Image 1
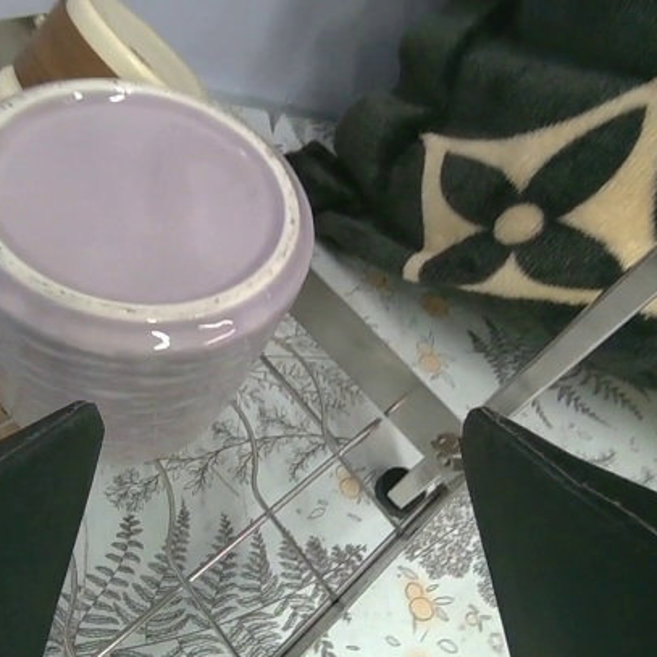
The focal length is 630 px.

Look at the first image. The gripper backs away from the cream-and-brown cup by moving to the right.
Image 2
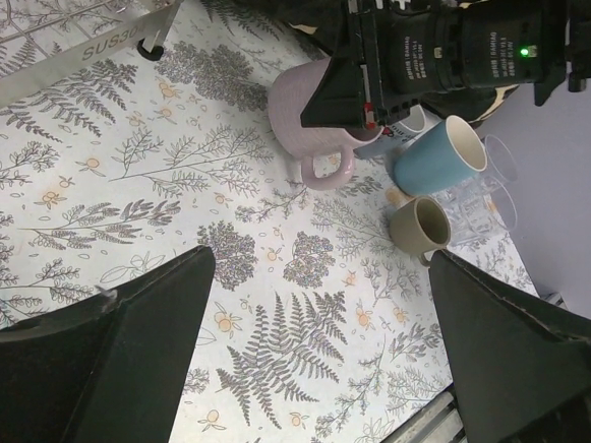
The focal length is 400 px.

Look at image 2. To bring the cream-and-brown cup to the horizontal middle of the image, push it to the left.
